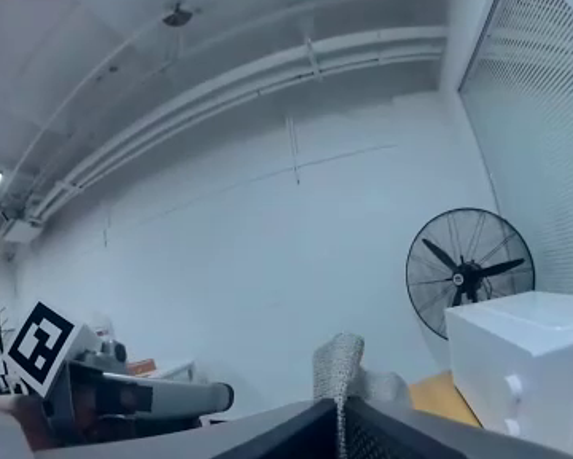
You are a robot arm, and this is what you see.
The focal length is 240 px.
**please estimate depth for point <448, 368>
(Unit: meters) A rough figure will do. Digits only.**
1.3

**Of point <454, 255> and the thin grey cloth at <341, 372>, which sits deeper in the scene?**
point <454, 255>

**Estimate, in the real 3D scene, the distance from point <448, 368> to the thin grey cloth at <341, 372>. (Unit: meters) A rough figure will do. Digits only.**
1.9

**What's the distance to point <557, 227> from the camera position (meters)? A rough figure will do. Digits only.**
0.7

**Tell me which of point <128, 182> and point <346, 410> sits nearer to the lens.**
point <346, 410>

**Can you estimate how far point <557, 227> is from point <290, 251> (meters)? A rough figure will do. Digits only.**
1.7

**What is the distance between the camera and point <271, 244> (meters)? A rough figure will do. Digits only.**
2.0

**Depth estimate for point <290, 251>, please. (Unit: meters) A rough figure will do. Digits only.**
1.9

